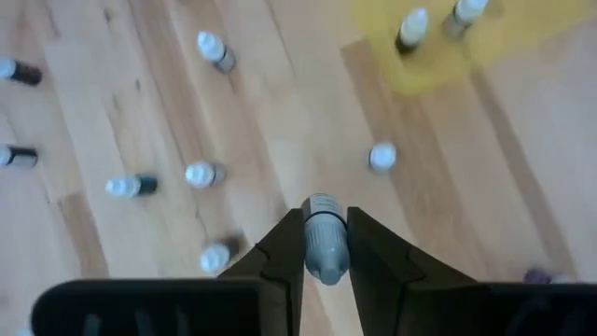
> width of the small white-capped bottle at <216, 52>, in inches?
about 0.7 inches
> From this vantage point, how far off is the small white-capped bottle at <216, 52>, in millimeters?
about 235 millimeters
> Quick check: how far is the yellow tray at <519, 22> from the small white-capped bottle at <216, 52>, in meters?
about 0.245 meters
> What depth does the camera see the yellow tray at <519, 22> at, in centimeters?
about 24.3 centimeters
